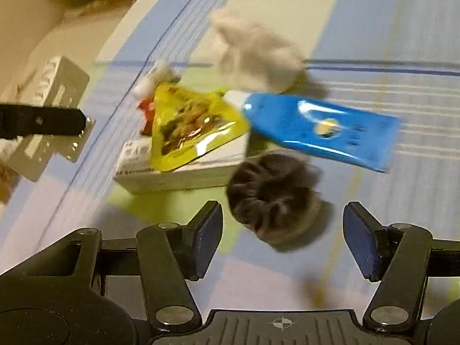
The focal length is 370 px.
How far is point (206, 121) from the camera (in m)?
0.284
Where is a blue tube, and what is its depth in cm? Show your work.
Position in the image: (322, 129)
Edges: (242, 109), (393, 145)
Apparent size = sqrt((393 - 242)**2 + (145 - 109)**2) = 155 px
True size ~ 11.8 cm
Depth = focal length * true size / apparent size = 370 * 11.8 / 155 = 28.2 cm
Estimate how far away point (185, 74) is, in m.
0.388
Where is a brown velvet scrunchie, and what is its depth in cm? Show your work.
Position in the image: (273, 199)
Edges: (231, 212), (309, 186)
Apparent size = sqrt((309 - 231)**2 + (212 - 186)**2) = 82 px
True size ~ 5.2 cm
Depth = focal length * true size / apparent size = 370 * 5.2 / 82 = 23.5 cm
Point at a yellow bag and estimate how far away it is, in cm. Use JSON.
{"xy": [194, 122], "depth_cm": 28.6}
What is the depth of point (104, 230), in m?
0.295
